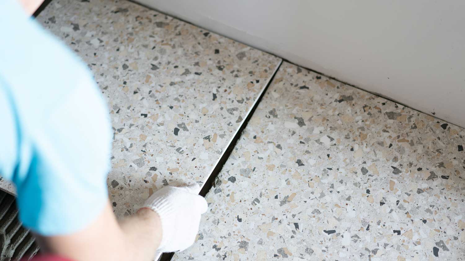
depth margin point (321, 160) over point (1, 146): 41 centimeters
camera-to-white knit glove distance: 81 centimeters
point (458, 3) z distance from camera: 78 centimeters
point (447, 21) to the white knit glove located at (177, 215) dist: 52 centimeters
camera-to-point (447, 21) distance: 81 centimeters
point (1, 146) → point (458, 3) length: 66 centimeters
